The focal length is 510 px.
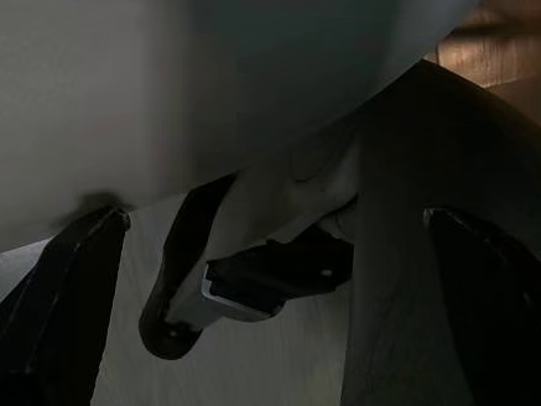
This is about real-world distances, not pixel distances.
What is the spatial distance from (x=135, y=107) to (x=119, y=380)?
573mm

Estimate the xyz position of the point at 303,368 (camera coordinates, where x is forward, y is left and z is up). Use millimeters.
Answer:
(669, -42, -213)

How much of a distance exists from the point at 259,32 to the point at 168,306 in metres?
0.420

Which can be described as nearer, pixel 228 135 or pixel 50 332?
pixel 50 332

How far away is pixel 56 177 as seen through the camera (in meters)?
0.099

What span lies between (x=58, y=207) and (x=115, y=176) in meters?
0.013

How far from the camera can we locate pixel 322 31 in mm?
96

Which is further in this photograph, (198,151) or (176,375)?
(176,375)

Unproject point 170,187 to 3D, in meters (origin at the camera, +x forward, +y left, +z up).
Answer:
(0.119, 0.024, 0.004)

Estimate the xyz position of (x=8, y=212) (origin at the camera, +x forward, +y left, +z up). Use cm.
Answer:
(10.3, 5.5, -0.2)

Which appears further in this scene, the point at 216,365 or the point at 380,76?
the point at 216,365

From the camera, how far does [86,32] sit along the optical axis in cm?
8.0

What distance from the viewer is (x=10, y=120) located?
87mm

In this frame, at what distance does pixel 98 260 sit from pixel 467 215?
0.240ft

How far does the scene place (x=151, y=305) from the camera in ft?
1.702

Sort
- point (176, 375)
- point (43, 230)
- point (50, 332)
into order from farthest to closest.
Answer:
point (176, 375) > point (43, 230) > point (50, 332)

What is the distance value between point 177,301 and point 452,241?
380 millimetres

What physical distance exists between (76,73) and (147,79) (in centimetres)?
1.3

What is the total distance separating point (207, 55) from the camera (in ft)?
0.297

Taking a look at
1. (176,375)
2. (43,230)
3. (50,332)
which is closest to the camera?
(50,332)

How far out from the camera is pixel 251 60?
0.094 meters

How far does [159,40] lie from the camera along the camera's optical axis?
85 mm

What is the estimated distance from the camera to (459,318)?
102 millimetres
